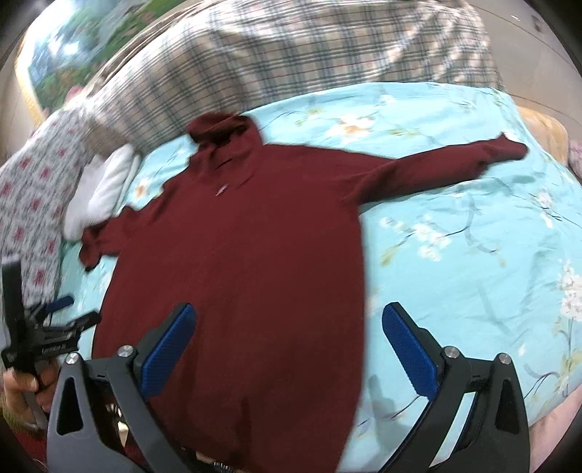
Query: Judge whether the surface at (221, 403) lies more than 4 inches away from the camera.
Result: Yes.
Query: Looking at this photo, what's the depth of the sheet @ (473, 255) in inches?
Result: 6.7 inches.
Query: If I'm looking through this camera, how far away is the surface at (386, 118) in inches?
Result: 13.5 inches.
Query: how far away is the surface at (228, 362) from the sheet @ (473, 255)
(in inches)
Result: 10.5 inches.
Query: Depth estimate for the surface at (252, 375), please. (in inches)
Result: 6.9 inches.
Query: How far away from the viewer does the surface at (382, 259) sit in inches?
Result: 7.9 inches.
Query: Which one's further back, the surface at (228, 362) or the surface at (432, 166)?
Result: The surface at (432, 166).
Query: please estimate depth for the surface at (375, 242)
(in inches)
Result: 8.5 inches.
